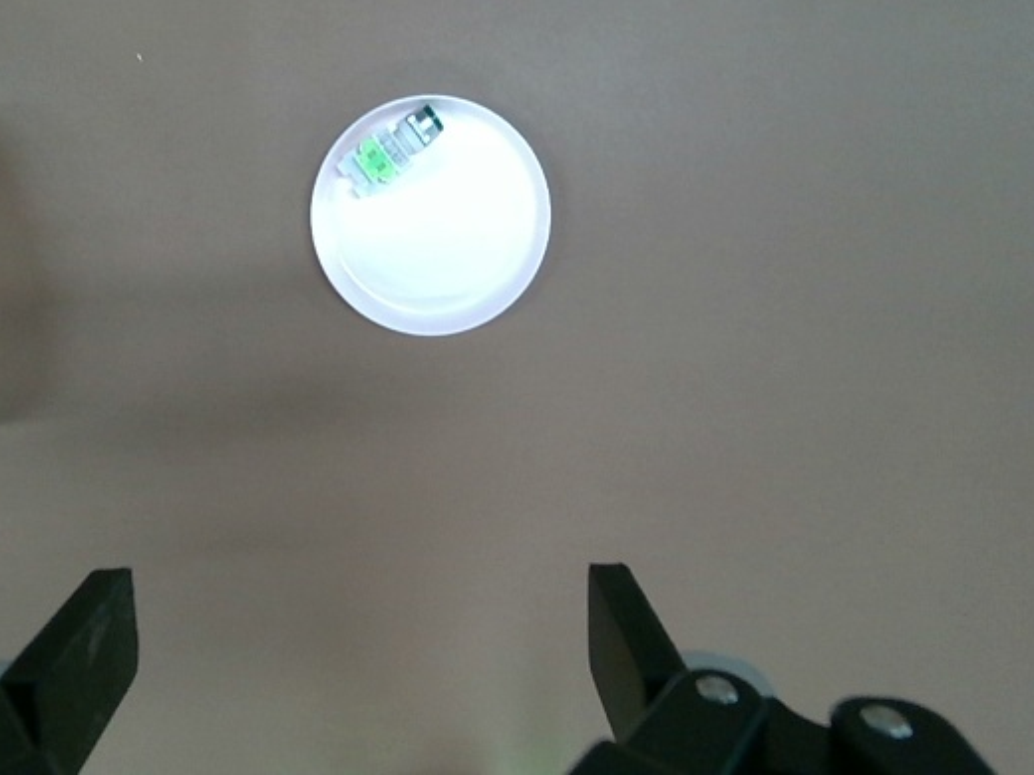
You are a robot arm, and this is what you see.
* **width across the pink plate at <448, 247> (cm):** 19
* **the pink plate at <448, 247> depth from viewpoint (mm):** 612
